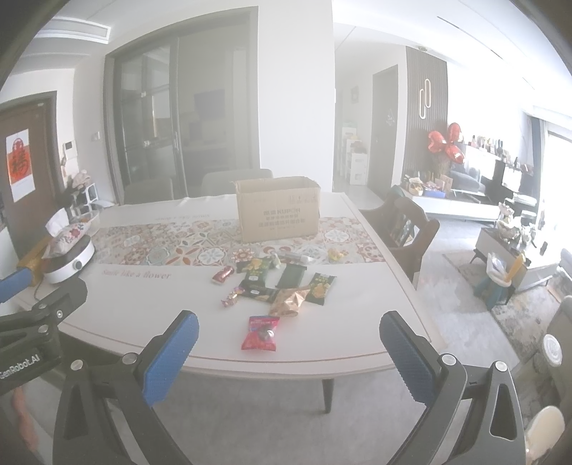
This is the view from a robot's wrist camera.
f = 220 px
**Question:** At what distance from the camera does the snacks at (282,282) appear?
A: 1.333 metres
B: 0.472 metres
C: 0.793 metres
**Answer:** B

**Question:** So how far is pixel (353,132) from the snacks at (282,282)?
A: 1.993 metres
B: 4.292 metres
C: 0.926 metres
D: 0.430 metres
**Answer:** B

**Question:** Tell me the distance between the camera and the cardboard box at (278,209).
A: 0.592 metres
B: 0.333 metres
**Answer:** A

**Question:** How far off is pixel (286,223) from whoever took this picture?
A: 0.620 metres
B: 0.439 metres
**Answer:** A

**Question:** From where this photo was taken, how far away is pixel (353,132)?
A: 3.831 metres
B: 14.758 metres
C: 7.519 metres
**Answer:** A

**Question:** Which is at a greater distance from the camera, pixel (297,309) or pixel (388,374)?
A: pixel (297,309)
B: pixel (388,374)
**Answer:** B

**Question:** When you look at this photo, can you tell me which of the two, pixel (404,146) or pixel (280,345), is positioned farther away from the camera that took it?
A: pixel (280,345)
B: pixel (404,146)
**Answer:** B

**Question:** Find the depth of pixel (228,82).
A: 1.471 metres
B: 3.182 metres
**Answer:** A

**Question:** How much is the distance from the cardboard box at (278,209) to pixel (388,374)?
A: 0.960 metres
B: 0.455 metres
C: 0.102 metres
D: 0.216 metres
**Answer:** A

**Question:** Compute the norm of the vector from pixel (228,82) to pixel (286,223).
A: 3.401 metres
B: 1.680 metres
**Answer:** B

